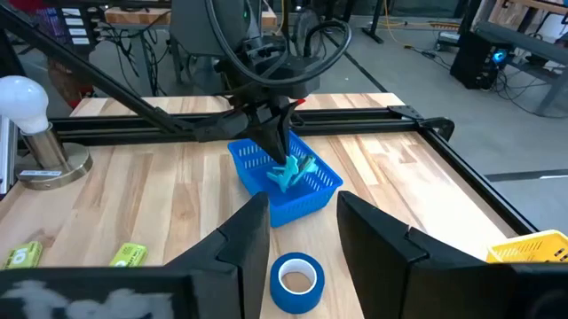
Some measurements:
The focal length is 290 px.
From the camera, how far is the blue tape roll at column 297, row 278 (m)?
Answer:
0.340 m.
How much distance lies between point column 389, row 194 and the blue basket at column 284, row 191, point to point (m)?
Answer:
0.169 m.
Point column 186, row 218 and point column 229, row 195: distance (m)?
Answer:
0.070 m.
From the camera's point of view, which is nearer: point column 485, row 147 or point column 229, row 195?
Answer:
Point column 229, row 195.
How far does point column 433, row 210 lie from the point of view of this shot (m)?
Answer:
0.441 m.
